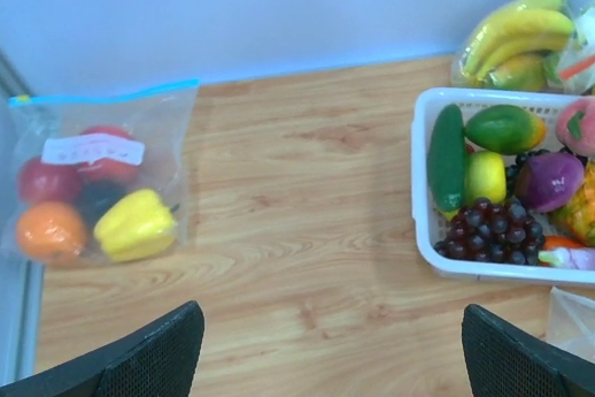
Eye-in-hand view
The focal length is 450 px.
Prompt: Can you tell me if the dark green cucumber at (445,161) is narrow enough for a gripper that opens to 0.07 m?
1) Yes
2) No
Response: 1) Yes

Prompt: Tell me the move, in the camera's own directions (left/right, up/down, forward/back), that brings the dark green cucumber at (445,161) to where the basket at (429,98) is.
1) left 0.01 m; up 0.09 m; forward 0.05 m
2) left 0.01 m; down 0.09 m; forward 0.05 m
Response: 1) left 0.01 m; up 0.09 m; forward 0.05 m

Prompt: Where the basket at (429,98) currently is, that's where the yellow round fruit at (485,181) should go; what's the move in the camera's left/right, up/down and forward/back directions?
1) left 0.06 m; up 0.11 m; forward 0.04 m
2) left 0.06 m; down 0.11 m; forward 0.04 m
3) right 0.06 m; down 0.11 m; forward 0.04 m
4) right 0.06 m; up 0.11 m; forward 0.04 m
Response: 1) left 0.06 m; up 0.11 m; forward 0.04 m

